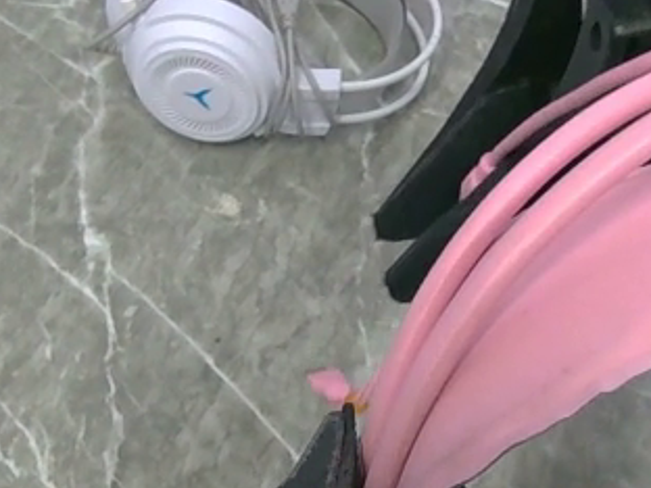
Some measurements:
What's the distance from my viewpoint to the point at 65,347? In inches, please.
19.0 in
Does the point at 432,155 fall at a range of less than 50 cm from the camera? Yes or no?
yes
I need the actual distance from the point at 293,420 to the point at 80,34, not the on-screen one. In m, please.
0.327 m
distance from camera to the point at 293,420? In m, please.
0.459 m
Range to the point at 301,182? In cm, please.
55.1 cm
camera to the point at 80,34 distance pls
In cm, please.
61.5 cm
